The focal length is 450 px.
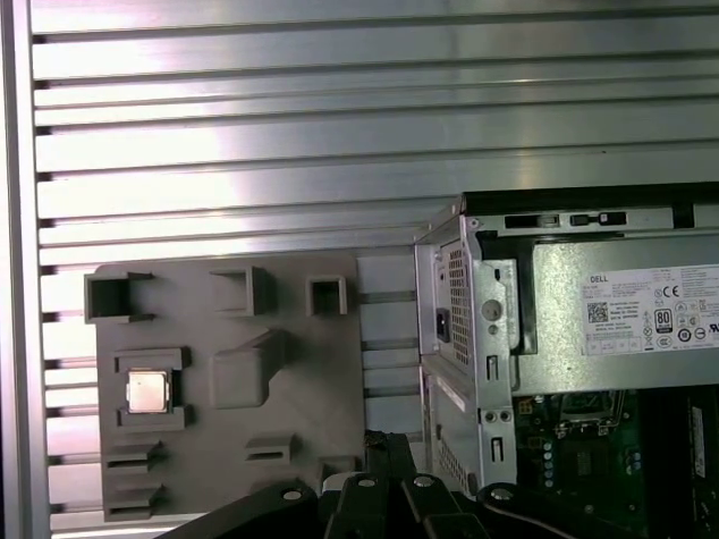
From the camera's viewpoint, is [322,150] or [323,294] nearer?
[323,294]

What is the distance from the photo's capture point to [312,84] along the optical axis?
1.281 ft

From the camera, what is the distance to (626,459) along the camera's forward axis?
1.186 feet

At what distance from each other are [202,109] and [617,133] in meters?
0.365

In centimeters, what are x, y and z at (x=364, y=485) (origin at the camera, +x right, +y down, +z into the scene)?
(0.1, 5.3, 10.9)

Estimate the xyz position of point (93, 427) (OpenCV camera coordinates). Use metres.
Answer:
(-0.224, 0.133, 0.372)

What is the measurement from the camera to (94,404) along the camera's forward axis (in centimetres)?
37.3

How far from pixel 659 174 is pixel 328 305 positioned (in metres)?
0.313

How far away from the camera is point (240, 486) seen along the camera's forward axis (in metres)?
0.366

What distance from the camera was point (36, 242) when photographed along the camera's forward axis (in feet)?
1.242

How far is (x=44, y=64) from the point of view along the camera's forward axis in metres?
0.386

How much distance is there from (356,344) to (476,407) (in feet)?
0.582

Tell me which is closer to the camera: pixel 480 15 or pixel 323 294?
pixel 323 294

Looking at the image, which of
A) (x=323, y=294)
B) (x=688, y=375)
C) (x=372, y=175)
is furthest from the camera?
(x=372, y=175)

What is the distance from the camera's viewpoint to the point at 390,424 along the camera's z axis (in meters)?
0.379

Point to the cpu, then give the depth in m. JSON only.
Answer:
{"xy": [147, 392], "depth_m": 0.356}

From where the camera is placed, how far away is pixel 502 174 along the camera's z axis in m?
0.390

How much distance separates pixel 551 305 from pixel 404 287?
170mm
